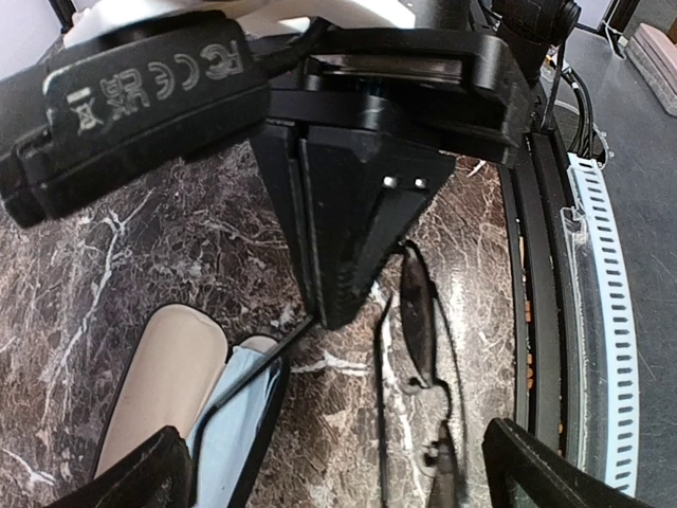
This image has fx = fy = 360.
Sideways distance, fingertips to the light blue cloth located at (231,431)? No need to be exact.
7 cm to the left to line up with the light blue cloth located at (231,431).
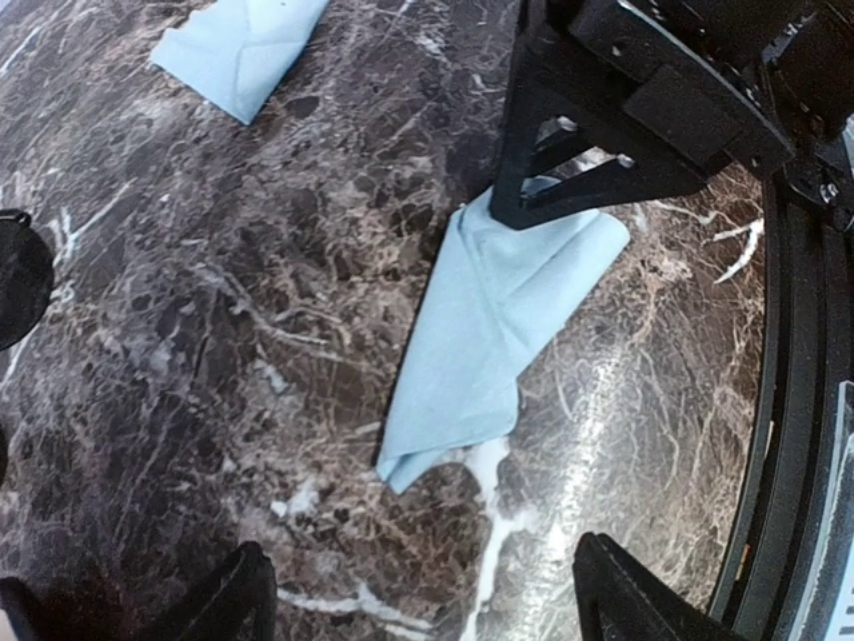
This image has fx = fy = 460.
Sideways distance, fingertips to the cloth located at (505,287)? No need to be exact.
3 cm to the right to line up with the cloth located at (505,287).
